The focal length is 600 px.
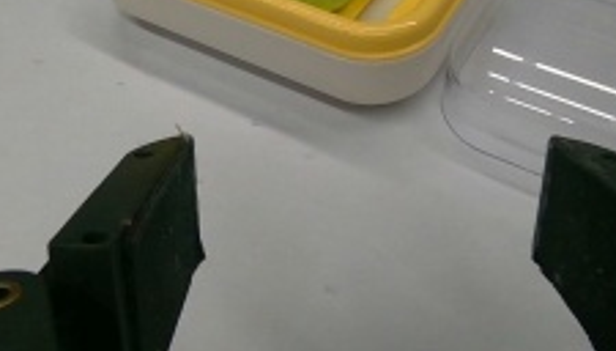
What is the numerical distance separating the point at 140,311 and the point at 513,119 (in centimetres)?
14.7

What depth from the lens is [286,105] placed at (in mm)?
199

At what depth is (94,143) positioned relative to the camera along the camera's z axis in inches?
7.71

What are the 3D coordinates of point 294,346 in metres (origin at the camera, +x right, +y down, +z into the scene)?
(-0.003, 0.043, 0.153)

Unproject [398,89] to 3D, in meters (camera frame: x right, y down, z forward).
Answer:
(0.028, -0.026, 0.181)

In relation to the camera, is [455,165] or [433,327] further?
[455,165]

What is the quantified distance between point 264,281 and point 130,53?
0.107m

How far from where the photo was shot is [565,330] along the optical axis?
15.0 centimetres

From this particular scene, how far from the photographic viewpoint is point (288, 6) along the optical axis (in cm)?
17.3

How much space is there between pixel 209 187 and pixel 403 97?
6.6cm

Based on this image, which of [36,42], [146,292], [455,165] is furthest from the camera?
[36,42]

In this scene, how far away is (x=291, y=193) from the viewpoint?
180 millimetres

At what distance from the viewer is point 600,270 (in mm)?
84

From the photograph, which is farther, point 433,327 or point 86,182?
point 86,182

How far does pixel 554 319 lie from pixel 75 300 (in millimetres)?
123

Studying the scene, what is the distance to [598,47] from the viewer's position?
0.665ft

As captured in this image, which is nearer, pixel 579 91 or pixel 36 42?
pixel 579 91

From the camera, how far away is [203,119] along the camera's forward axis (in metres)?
0.199

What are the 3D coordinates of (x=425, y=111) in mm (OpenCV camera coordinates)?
(39, -21, 194)

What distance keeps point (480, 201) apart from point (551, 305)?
3.5 cm

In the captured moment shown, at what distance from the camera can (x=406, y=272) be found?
0.162 m

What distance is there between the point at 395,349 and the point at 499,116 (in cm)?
8.3

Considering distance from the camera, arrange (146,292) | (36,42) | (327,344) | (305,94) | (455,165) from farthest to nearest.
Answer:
(36,42)
(305,94)
(455,165)
(327,344)
(146,292)
